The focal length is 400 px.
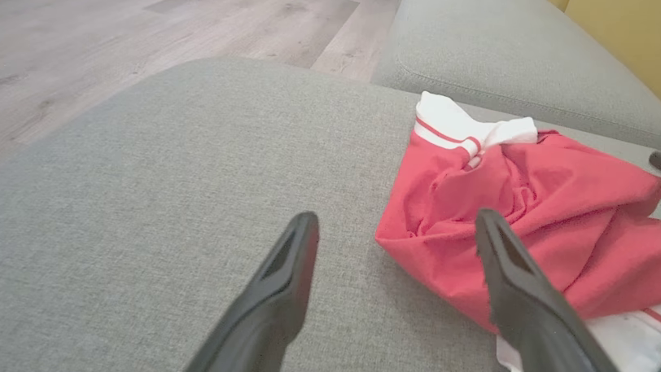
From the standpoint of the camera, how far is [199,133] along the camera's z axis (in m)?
0.336

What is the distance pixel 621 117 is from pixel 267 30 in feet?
4.632

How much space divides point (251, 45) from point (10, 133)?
2.630 feet

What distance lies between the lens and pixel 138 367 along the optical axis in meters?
0.191

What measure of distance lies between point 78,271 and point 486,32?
76.9 centimetres

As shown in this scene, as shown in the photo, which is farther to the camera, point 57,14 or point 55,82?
point 57,14

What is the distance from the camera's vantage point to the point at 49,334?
201mm

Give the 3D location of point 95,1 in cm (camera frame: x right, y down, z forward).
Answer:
(-89.8, -71.4, 165.7)

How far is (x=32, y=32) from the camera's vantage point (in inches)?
53.36

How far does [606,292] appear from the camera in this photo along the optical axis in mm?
180

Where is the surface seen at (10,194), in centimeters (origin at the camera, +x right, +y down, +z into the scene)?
(-20.1, 0.5, 27.8)

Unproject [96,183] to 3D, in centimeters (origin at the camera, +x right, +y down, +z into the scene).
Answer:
(-15.1, -0.2, 28.3)

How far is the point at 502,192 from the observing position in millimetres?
214

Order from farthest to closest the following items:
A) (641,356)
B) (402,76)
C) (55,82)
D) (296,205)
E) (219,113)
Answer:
(55,82) > (402,76) > (219,113) > (296,205) > (641,356)

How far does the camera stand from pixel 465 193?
0.218m

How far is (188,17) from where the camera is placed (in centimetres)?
165.1

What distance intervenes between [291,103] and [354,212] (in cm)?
16.5

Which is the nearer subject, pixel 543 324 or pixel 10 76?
pixel 543 324

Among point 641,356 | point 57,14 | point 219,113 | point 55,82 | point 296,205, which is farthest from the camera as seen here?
point 57,14

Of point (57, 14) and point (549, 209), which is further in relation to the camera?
point (57, 14)

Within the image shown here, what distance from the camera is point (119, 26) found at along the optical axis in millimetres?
1486

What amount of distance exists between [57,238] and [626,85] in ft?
2.840

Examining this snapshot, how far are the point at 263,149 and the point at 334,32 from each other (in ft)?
5.255
